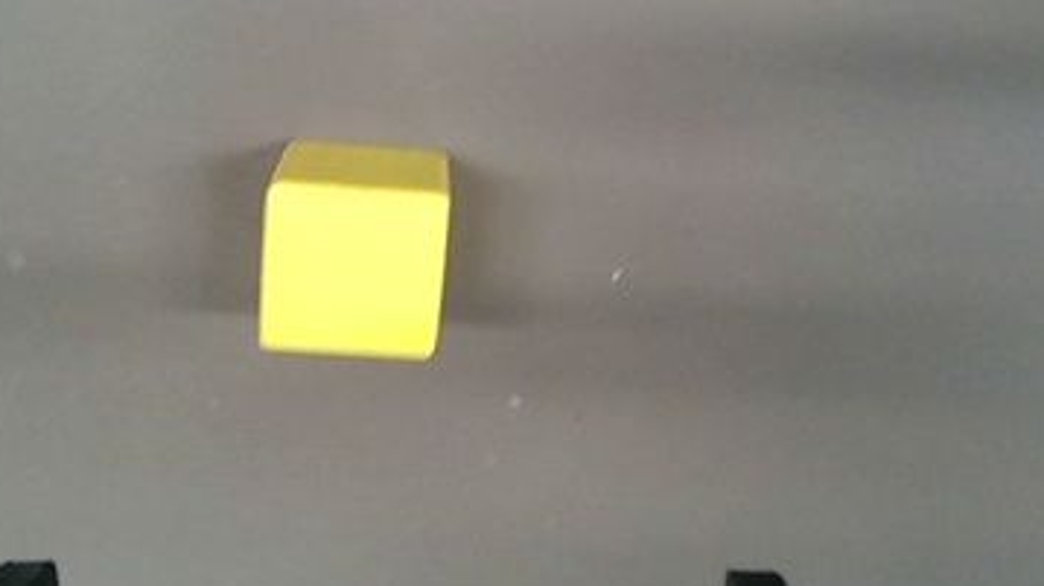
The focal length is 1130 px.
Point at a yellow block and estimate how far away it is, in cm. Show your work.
Position in the image: (357, 220)
Endpoints: (262, 243), (445, 256)
Size in the image = √((445 - 262)² + (256 - 243)²) = 183 px
True size ≈ 5.0 cm
Depth = focal length × true size / size in the image = 1130 × 5.0 / 183 = 30.9 cm
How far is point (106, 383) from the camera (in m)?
0.371
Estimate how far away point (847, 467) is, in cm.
39.4
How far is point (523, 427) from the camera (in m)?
0.384
